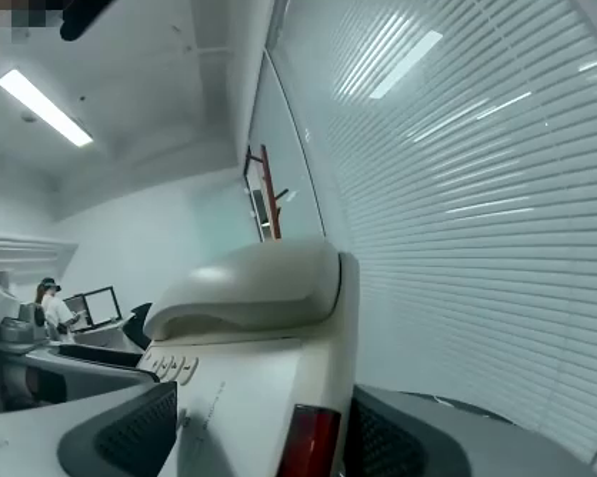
- Please give distance of the surface at (x=437, y=337) from the surface at (x=213, y=110). Give it in metres. Answer in JSON.
- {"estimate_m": 3.59}
- farther from camera: the surface at (x=120, y=274) or the surface at (x=437, y=337)? Answer in JSON.
- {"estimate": "surface at (x=120, y=274)"}
- Where along the depth axis is the surface at (x=86, y=256), counting from the camera? Give it in metres. Answer in JSON.
- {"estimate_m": 2.27}
- What is the depth separation between the surface at (x=327, y=227) and the surface at (x=213, y=110), the farther of the two? Give it in metres. Answer in JSON.
- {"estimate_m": 1.84}
- Guess how far the surface at (x=399, y=253) is from the lens. Give it in metres. Answer in JSON.
- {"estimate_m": 0.67}
- what is distance between the surface at (x=222, y=172) and the surface at (x=86, y=256)
Give it in metres. Answer in JSON.
- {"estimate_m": 2.41}
